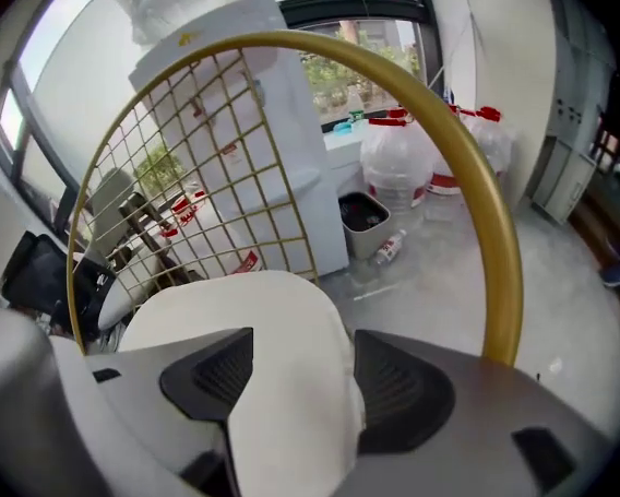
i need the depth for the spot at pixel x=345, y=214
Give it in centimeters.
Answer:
71.7 centimeters
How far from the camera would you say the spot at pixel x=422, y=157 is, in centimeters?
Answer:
48.8 centimeters
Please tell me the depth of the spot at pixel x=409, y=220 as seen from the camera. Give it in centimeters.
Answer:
70.1 centimeters
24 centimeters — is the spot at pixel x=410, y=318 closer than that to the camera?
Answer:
No
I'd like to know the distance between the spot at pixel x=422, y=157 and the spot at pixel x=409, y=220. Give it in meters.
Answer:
0.292 meters
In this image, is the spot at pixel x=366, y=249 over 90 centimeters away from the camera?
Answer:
No
